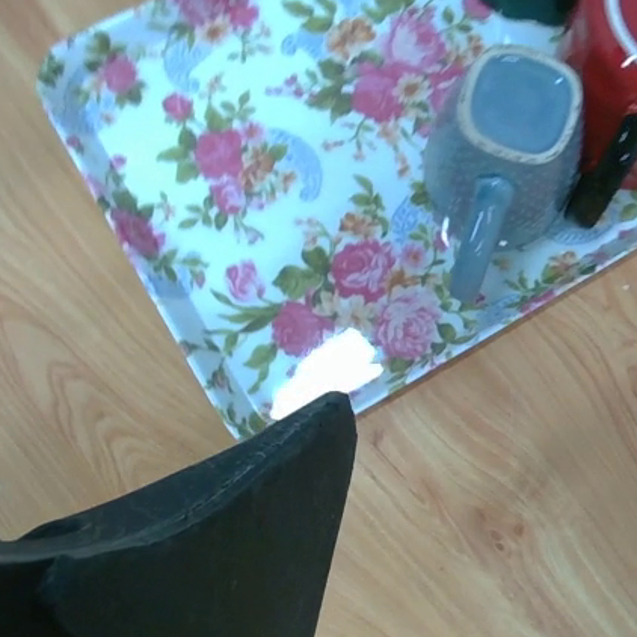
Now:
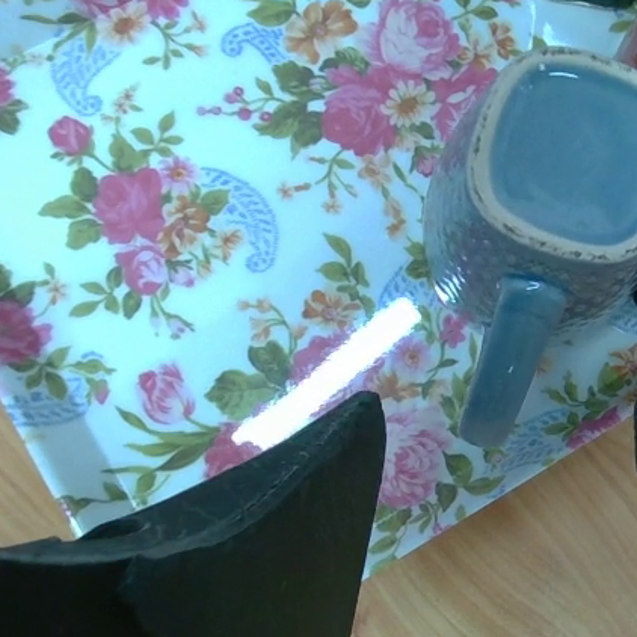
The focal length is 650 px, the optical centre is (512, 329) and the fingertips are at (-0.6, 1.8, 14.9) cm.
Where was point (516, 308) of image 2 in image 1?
[485, 196]
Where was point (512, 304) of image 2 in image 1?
[482, 194]
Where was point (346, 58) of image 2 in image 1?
[368, 56]
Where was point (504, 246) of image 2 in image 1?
[479, 155]
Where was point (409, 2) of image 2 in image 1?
[411, 19]
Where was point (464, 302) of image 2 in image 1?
[450, 220]
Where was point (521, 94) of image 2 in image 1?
[486, 70]
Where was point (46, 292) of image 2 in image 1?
[161, 211]
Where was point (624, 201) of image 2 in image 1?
[546, 129]
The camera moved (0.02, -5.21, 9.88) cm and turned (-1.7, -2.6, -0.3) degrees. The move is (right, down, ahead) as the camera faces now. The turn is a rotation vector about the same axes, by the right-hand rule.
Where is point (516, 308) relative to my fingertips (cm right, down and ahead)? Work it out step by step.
Match in image 1: (485, 196)
Lens distortion: small
Without the rotation = (485, 196) rotated by (1.7, 2.6, 0.3) degrees = (515, 176)
Parallax in y = 176 - 308 = -132 px
Pixels from centre = 176 - 329 = -153 px
Depth = (focal length * move down - pixels from centre * move ahead) / parallax = (650 * (-5.21) - (-153) * 9.88) / (-132) = (-3386.5 - (-1511.64)) / (-132) = -1874.86 / (-132) = 14.2 cm
Right of the camera = (x - centre x) * depth / focal length = (516 - 512) * 14.2 / 650 = 0.1 cm
Down from the camera = (y - centre y) * depth / focal length = (308 - 329) * 14.2 / 650 = -0.5 cm
From the fingertips = (right, down, depth) - fingertips = (0.1, -0.5, 14.2) - (-0.6, 1.8, 14.9) = (0.7, -2.3, -0.7) cm
Is that point where the fingertips would close? no
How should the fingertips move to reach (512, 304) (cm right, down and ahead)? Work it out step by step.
Match in image 1: (482, 194)
Lens distortion: small
Without the rotation = (482, 194) rotated by (1.7, 2.6, 0.3) degrees = (512, 174)
Parallax in y = 174 - 304 = -130 px
Pixels from centre = 174 - 329 = -155 px
Depth = (focal length * move down - pixels from centre * move ahead) / parallax = (650 * (-5.21) - (-155) * 9.88) / (-130) = (-3386.5 - (-1531.4)) / (-130) = -1855.1 / (-130) = 14.3 cm
Right of the camera = (x - centre x) * depth / focal length = (512 - 512) * 14.3 / 650 = 0.0 cm
Down from the camera = (y - centre y) * depth / focal length = (304 - 329) * 14.3 / 650 = -0.6 cm
From the fingertips = (right, down, depth) - fingertips = (0.0, -0.6, 14.3) - (-0.6, 1.8, 14.9) = (0.6, -2.4, -0.6) cm
Is that point where the fingertips would close? no
